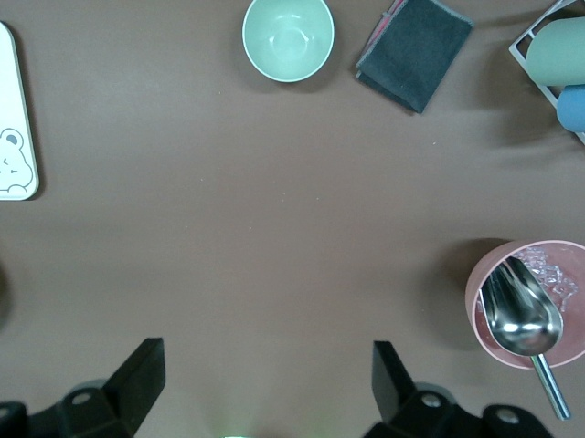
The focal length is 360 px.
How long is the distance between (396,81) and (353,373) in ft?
1.59

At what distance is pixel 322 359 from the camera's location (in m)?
0.62

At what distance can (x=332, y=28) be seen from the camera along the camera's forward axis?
17.84 inches

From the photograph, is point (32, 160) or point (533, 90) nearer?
point (533, 90)

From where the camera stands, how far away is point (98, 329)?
61.9 cm

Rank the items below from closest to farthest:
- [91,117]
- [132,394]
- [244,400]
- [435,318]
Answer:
[132,394]
[91,117]
[435,318]
[244,400]

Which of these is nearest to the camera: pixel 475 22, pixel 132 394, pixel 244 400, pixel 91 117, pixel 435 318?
pixel 132 394

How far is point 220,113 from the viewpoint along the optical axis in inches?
21.03

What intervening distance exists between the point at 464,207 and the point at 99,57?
60.2cm

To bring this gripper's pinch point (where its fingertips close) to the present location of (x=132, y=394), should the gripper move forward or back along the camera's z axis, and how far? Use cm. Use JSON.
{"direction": "back", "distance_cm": 4.3}

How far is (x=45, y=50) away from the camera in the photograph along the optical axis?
52.2cm

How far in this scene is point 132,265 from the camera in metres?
0.59

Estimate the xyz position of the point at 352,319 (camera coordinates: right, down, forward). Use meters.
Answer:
(0.098, 0.169, 0.601)

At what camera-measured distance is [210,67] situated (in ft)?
1.71

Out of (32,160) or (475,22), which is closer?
(475,22)

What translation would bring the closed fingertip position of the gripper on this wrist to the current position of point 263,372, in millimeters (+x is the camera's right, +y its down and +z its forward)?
(-45, 212, 464)

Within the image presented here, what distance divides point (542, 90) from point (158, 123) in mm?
572

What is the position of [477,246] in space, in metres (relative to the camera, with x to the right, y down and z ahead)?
(0.294, 0.042, 0.567)

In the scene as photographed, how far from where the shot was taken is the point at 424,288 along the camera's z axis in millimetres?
585

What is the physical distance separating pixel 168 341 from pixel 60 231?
26.0 centimetres

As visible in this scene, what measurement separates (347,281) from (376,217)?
0.12 meters

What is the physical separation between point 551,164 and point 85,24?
0.73m

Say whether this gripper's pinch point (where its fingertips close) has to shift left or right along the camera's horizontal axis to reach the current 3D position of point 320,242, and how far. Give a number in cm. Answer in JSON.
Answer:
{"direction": "right", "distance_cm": 5.2}

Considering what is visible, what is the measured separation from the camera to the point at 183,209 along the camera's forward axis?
1.864ft

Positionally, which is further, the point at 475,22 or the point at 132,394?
the point at 475,22

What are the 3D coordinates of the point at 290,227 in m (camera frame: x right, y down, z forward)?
(-0.007, 0.011, 0.569)

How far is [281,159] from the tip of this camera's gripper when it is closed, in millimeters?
413
